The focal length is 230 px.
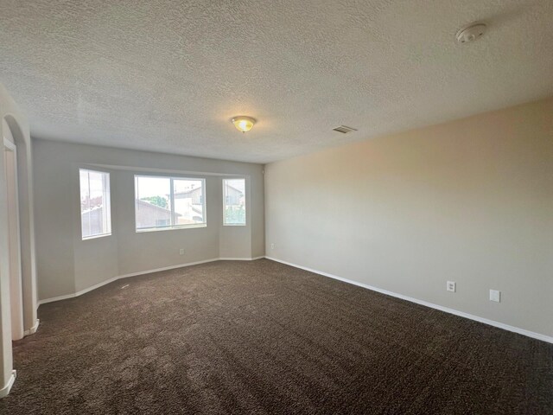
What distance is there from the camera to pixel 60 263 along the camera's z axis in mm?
3502

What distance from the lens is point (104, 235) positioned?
412 cm

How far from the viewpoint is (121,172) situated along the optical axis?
14.4 feet

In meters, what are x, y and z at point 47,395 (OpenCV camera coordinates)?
(-1.73, 1.42, 1.72)

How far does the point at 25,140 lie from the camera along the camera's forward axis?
2.47 m

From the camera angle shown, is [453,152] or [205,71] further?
[453,152]

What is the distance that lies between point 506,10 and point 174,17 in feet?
5.94

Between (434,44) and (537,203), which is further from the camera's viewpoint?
(537,203)

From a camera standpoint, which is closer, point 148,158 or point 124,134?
point 124,134

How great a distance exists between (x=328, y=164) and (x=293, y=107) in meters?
2.12

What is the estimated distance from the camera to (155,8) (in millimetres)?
1184

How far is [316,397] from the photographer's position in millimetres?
1673

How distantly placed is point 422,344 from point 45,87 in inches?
166

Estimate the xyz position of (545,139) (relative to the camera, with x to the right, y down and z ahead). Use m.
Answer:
(2.71, -0.68, 2.30)

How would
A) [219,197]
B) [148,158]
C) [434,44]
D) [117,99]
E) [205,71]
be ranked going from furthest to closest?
[219,197]
[148,158]
[117,99]
[205,71]
[434,44]

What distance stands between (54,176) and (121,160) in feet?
3.13

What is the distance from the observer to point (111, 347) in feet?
7.54

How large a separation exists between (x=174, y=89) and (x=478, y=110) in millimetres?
3207

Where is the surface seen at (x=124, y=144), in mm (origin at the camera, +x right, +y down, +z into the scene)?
(-2578, -1065, 3883)

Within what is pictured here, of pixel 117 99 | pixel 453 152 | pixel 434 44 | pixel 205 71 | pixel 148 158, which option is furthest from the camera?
pixel 148 158

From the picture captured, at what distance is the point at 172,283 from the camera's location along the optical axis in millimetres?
4082

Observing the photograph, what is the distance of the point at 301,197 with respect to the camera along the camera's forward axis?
493cm

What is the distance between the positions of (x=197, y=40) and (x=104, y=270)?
4318 mm
